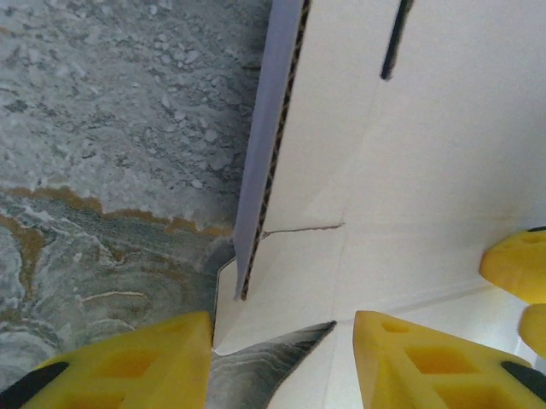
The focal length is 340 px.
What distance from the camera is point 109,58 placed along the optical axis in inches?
2.90

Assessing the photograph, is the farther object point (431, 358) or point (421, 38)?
point (421, 38)

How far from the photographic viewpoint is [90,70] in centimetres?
7.2

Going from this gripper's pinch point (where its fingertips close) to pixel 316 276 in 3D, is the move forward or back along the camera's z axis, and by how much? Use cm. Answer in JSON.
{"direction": "forward", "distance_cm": 2.7}

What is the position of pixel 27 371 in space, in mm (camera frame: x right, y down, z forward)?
(-59, 39, 78)

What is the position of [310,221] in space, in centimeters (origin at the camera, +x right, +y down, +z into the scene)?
(1.1, 0.5, 11.4)

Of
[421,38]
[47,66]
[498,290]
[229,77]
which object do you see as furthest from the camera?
[498,290]

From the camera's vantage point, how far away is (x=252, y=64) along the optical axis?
0.091m

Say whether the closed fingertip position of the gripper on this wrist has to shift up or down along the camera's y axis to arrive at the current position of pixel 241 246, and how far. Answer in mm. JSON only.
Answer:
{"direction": "up", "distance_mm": 23}

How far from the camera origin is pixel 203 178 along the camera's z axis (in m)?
0.091

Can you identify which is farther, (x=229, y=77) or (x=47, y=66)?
(x=229, y=77)

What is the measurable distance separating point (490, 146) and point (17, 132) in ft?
0.612

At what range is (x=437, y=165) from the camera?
14.5 cm

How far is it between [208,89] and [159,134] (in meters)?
0.017

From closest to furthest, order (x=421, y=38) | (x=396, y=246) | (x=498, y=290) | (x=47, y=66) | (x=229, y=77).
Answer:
(x=47, y=66), (x=229, y=77), (x=421, y=38), (x=396, y=246), (x=498, y=290)

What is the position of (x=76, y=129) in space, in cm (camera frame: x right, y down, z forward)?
(-4.4, -1.7, 7.3)

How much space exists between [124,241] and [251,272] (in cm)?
3.8

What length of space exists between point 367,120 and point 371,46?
0.024 metres

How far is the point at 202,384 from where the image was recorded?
0.084 meters

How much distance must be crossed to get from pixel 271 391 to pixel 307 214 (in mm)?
67

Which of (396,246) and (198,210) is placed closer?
(198,210)

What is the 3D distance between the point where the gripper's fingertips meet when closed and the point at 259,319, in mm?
18

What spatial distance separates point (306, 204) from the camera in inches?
4.38

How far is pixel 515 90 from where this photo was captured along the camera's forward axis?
163 mm

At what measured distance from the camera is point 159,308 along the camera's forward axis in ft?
0.302

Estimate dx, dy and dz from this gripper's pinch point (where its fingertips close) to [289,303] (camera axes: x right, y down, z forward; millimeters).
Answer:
(3, -1, 23)
